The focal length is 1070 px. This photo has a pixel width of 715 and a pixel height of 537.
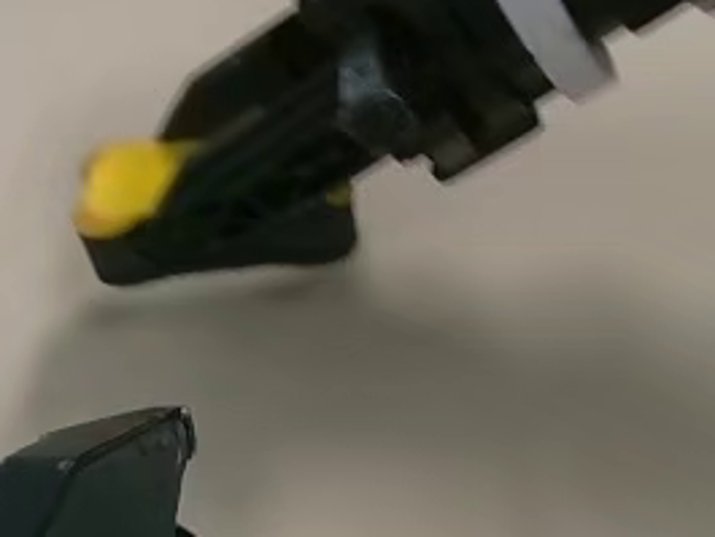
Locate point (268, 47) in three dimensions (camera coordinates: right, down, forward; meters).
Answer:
(-0.021, -0.054, 0.270)

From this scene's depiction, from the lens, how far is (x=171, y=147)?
0.934 ft

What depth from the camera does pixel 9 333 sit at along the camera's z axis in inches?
12.70

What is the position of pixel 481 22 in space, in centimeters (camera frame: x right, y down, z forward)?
(2.6, -5.2, 22.9)

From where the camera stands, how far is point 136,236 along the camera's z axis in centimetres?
28.1

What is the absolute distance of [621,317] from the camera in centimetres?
29.7

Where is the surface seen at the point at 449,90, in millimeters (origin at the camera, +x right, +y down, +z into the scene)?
(21, -39, 240)

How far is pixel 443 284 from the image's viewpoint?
312 mm

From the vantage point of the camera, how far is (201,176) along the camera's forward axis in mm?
271

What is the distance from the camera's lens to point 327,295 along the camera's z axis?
1.033 feet

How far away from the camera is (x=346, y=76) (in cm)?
23.6

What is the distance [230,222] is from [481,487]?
92 mm

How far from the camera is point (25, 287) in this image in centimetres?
33.5
